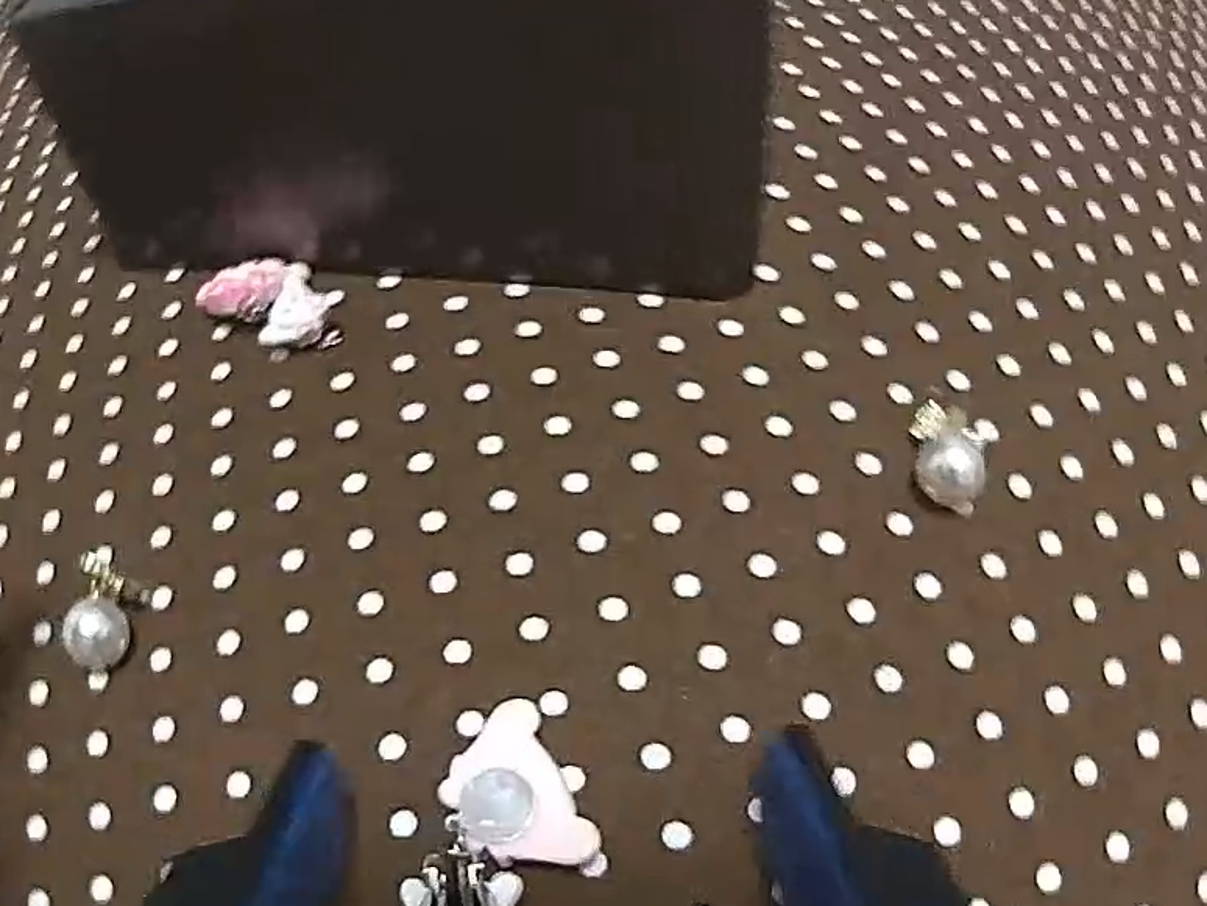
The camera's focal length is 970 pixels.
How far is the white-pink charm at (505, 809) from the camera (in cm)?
12.9
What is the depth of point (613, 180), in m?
0.159
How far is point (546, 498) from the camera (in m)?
0.157
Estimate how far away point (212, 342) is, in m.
0.186
